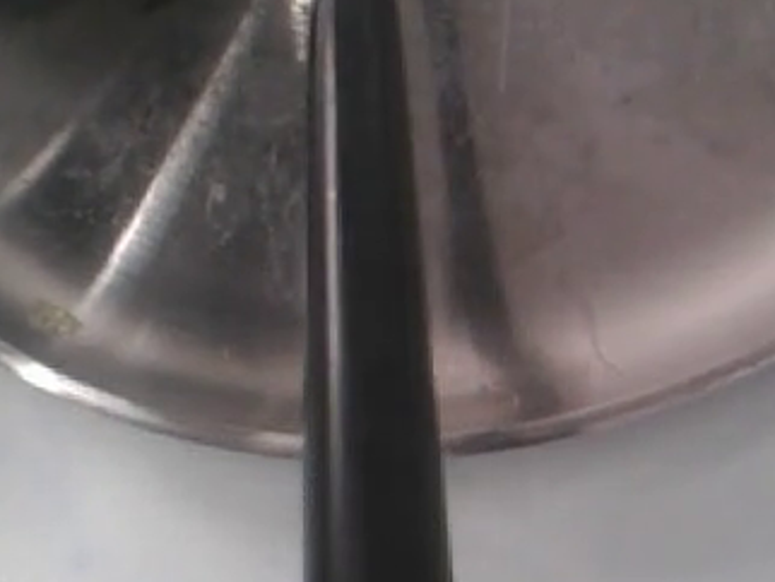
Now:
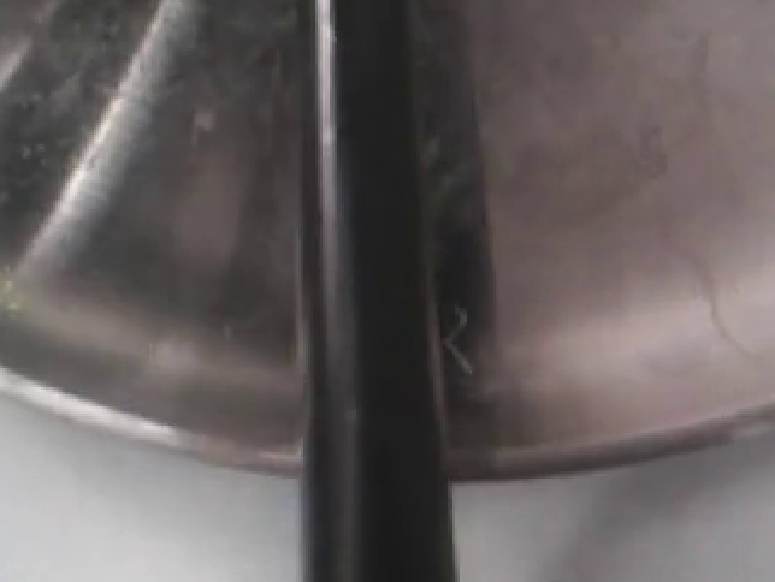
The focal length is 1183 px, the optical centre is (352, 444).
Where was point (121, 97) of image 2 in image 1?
[159, 174]
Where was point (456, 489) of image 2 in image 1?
hidden
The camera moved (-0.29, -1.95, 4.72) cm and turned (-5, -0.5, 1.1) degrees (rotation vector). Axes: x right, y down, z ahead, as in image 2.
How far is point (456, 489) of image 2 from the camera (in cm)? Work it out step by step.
Match in image 1: hidden, so can't triangulate
Estimated depth ≈ 15.5 cm
